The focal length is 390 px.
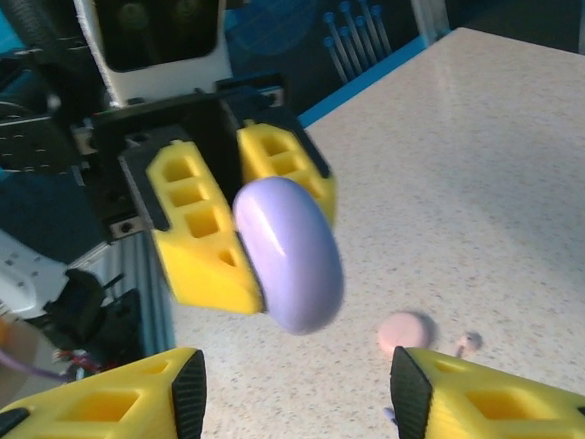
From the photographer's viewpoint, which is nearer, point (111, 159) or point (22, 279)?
point (111, 159)

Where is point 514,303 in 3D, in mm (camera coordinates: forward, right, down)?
(371, 212, 80)

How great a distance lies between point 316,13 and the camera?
0.732 m

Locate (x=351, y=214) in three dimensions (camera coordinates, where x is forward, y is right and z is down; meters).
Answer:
(0.550, 0.083, -0.007)

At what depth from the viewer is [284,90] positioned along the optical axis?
0.622ft

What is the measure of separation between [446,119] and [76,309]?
583 mm

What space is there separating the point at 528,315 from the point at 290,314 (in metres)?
0.337

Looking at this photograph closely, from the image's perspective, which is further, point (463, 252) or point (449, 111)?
point (449, 111)

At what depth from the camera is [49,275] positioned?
1.578ft

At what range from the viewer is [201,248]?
0.399ft

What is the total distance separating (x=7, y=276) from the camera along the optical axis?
437 millimetres

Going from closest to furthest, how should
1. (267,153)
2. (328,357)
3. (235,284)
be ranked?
1. (235,284)
2. (267,153)
3. (328,357)

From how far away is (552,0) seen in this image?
55.3 centimetres

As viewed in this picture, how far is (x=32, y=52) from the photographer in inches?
7.72

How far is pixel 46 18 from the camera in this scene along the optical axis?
0.182m

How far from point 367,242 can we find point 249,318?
0.181 m

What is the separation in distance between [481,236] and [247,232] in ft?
1.273

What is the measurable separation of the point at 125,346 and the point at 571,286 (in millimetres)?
539

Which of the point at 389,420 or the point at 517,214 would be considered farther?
the point at 517,214

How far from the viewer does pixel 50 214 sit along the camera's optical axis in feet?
2.483

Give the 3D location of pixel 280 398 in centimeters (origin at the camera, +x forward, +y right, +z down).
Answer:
(41.4, -1.3, 19.1)

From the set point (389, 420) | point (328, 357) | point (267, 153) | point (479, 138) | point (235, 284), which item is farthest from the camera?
point (479, 138)

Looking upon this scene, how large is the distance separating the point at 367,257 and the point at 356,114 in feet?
1.082
